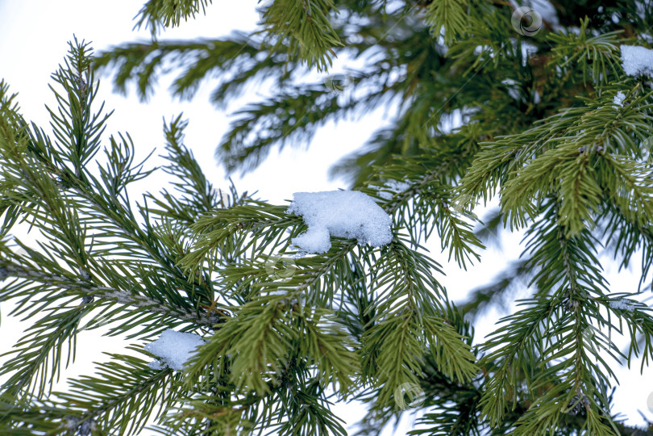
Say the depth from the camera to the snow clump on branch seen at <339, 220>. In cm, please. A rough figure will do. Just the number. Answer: 31
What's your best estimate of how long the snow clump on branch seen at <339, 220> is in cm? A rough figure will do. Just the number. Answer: 5
